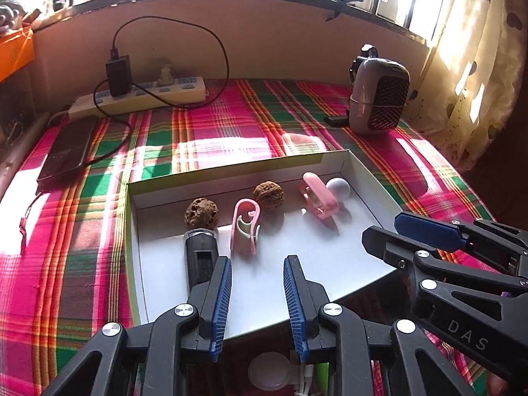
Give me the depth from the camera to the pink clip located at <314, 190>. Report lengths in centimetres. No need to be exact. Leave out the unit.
23

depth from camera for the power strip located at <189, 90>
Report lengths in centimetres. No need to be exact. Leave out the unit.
37

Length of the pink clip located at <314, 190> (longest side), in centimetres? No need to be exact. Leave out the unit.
5

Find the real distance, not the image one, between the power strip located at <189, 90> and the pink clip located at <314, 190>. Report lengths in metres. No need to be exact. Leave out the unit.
0.28

